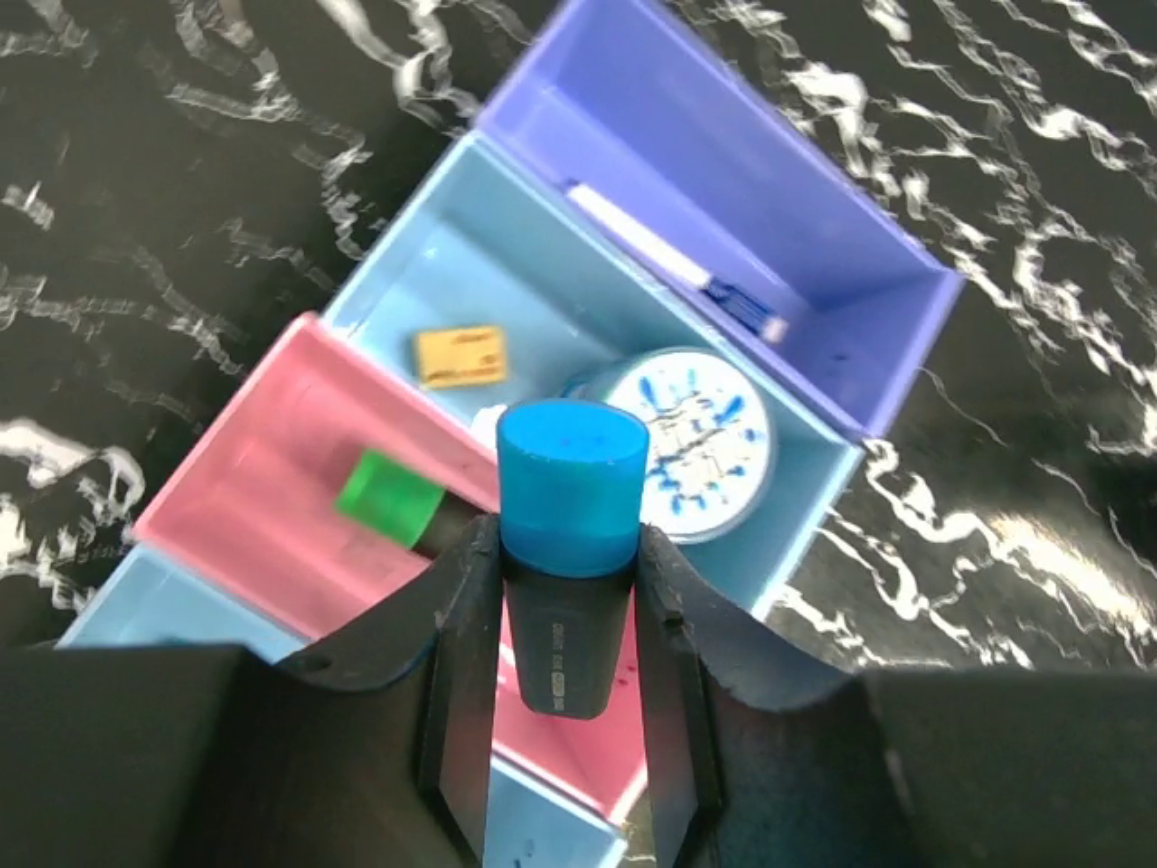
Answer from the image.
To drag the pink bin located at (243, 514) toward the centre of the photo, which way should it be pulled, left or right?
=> right
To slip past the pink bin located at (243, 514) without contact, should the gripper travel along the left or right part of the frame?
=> right
